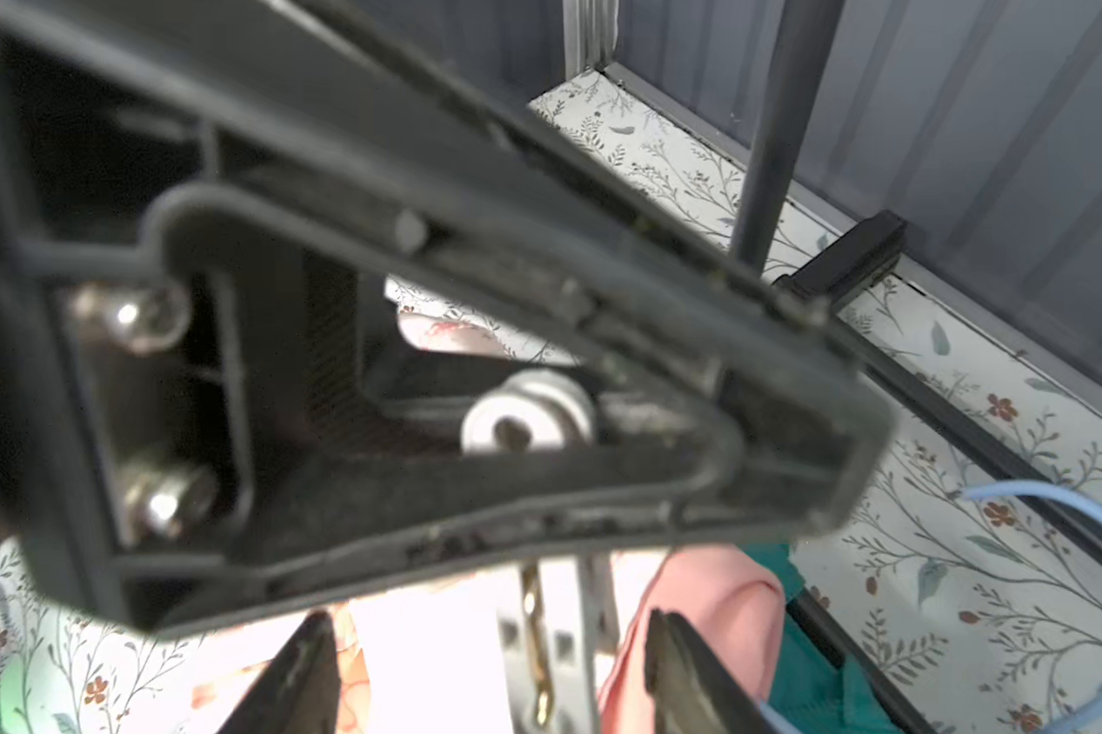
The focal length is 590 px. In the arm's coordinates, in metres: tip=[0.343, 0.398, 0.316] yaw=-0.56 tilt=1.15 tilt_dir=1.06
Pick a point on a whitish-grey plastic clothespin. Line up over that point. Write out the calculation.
Whitish-grey plastic clothespin: pixel (552, 686)
Spot straight below the gripper: (503, 646)
Gap right in the picture ~ 0.008 m
Gap up in the picture ~ -0.008 m
Picture right, in the arm's axes = (cos(yaw), sin(yaw)) = (cos(-0.56), sin(-0.56)) = (0.847, -0.531)
Picture up, in the arm's axes = (-sin(yaw), cos(yaw)) = (0.531, 0.847)
Move = gap right * picture right + gap up * picture up = 0.008 * (0.847, -0.531) + (-0.008) * (0.531, 0.847) = (0.003, -0.011) m
New position = tip + move = (0.343, 0.398) + (0.003, -0.011) = (0.346, 0.387) m
Length of the move = sqrt(0.003**2 + (-0.011)**2) = 0.011 m
Lined up before moving (within 0.02 m)? 0.011 < 0.02, so yes
